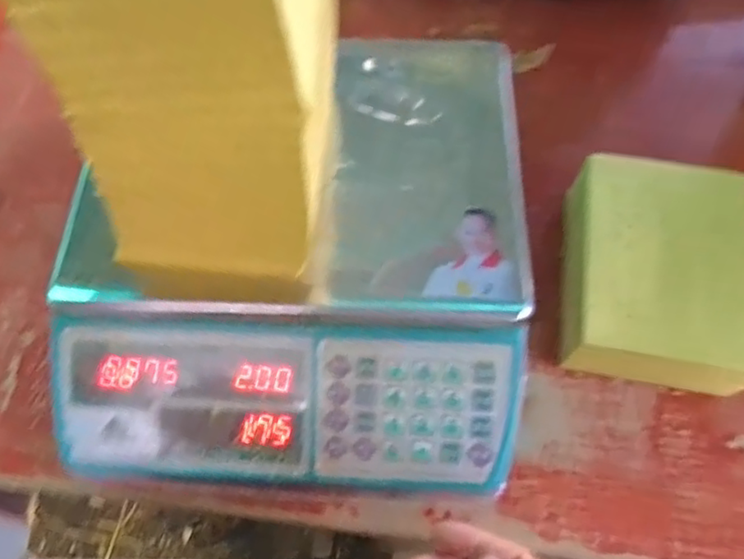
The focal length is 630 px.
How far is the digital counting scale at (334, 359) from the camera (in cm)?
44.1
